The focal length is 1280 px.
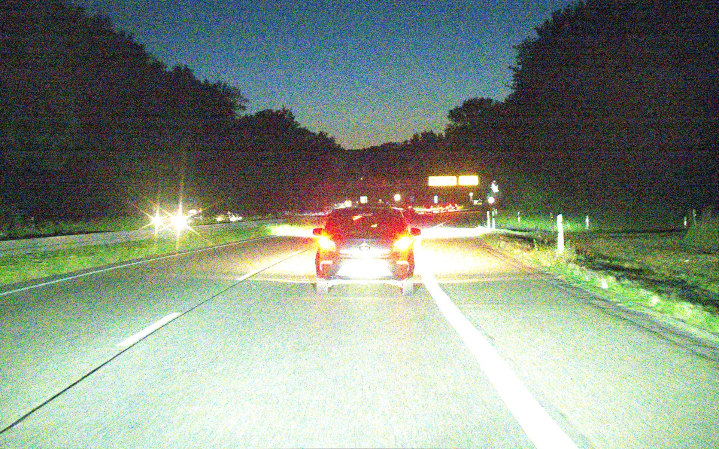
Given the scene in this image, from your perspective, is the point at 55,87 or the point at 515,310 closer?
the point at 515,310

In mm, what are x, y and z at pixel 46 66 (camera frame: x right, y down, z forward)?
(-18212, -8926, 75188)

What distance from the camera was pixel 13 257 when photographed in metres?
25.0

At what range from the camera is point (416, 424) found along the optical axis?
363 inches

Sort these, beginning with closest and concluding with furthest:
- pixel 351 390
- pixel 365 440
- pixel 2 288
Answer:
pixel 365 440 < pixel 351 390 < pixel 2 288

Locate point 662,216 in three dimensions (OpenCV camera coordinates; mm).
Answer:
(18306, -179, 76942)

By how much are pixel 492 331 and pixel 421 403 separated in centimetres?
567

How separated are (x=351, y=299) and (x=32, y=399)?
1132cm

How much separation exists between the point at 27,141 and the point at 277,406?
69.5 meters

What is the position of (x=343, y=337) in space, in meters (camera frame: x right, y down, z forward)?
(-0.16, 1.37, 15.02)

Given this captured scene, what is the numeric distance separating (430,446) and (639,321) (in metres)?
9.75

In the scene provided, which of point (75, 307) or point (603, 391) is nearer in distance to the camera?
point (603, 391)

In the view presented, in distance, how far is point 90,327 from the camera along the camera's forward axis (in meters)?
16.2

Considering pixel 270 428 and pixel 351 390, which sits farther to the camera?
pixel 351 390

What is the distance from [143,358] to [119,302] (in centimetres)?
743

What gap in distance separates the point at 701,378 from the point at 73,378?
569 cm

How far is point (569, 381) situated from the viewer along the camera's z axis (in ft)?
37.7

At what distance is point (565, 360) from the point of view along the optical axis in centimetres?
1296

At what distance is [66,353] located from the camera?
1322 cm

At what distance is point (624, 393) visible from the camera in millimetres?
10815

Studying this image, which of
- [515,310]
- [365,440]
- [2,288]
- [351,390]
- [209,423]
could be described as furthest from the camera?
[2,288]

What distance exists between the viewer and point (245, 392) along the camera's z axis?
10526 mm

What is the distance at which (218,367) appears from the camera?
12.3m
